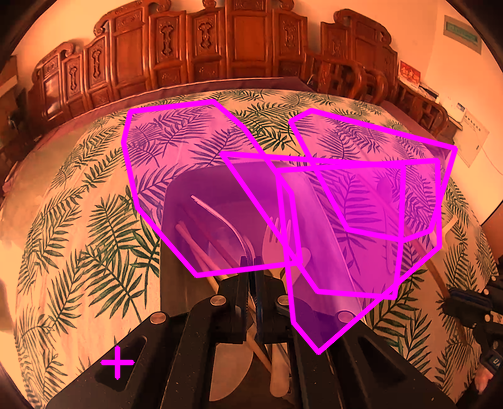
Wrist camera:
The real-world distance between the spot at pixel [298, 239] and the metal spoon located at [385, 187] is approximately 16.1 centimeters.
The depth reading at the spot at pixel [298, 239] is 18.2 centimeters.
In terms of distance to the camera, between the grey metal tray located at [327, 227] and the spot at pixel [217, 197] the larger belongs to the spot at pixel [217, 197].
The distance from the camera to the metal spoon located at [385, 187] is 22.4 centimeters.
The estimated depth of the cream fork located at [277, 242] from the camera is 17.0 centimeters.
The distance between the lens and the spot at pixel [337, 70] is 61.0 centimeters.
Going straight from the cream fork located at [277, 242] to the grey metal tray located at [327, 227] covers 5.0 centimeters.
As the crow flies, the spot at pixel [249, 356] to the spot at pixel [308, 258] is 9.9 centimeters.
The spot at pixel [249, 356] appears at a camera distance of 11.4 centimeters.
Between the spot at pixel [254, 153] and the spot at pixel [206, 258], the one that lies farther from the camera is the spot at pixel [254, 153].
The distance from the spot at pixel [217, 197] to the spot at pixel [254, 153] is 10.9 centimeters.
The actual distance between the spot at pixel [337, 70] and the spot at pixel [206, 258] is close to 90.3 centimeters.
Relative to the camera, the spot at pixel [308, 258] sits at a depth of 16.6 centimeters.
